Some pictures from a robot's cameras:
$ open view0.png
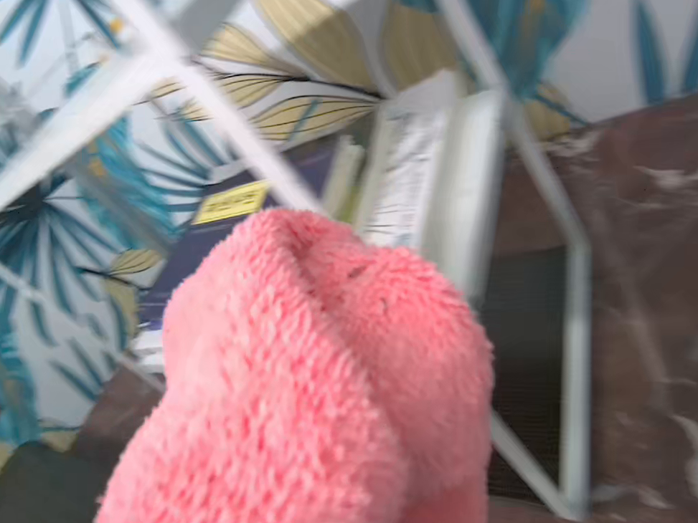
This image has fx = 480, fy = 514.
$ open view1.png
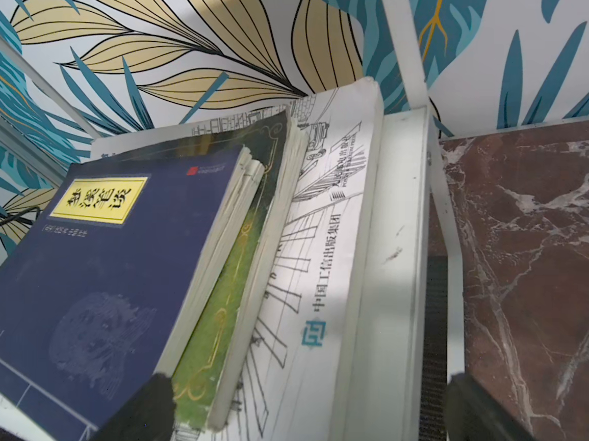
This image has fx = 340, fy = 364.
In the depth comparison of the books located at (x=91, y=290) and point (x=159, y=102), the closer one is the books located at (x=91, y=290).
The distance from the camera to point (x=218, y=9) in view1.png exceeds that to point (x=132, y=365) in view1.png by 25.0cm.
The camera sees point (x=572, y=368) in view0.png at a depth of 37.8cm.
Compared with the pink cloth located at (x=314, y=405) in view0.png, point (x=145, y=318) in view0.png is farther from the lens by 30.8cm.
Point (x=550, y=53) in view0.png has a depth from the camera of 51.4cm.
